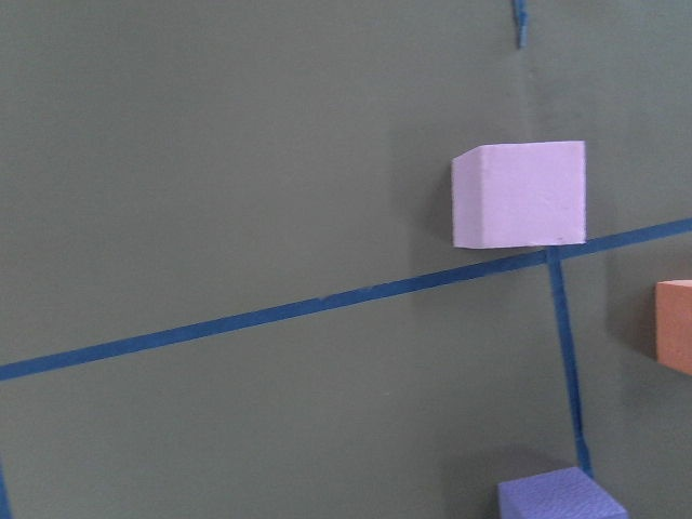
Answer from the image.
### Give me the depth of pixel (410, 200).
Depth: 34.8 cm.

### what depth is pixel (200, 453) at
Its depth is about 34.7 cm.

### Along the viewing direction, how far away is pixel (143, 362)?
Around 34.0 cm.

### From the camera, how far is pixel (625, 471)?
Pixel (625, 471) sits about 37.1 cm away.

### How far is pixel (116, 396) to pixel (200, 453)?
About 6.9 cm, straight-line.

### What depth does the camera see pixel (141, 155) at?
That's 33.2 cm.

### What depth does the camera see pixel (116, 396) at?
That's 34.0 cm.

